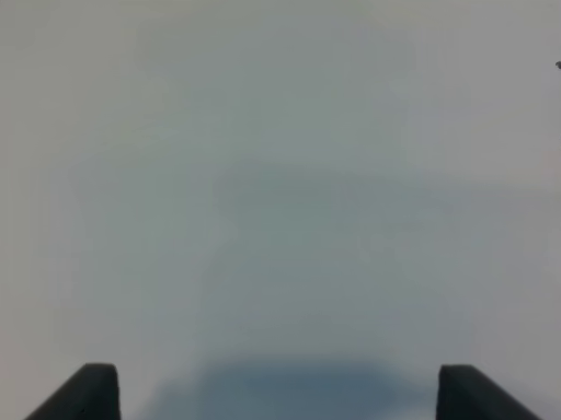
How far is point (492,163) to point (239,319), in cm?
18.2 cm.

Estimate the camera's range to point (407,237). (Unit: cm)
36.5 cm.

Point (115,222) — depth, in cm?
35.9 cm.

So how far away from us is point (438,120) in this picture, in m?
0.420 m.

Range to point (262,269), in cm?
34.7 cm.

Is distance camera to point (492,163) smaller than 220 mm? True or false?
False.

